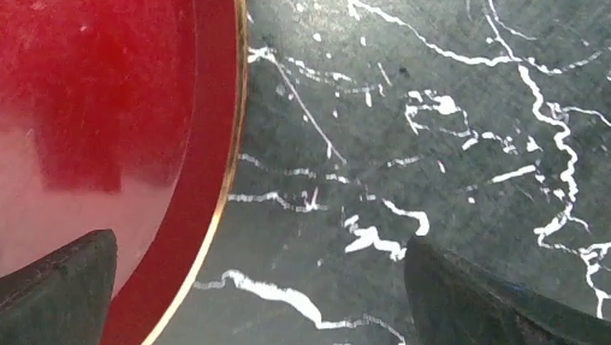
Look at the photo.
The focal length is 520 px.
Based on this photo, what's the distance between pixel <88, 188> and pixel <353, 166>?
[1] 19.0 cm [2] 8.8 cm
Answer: [2]
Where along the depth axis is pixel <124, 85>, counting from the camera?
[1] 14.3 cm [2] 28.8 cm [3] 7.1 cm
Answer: [1]
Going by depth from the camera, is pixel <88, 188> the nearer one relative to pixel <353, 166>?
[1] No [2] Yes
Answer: [2]
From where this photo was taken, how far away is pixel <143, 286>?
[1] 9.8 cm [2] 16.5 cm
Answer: [2]
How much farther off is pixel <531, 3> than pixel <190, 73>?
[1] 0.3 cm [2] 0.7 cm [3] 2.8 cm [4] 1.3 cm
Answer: [3]
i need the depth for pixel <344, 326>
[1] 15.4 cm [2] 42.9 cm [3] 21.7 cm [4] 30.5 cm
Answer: [3]
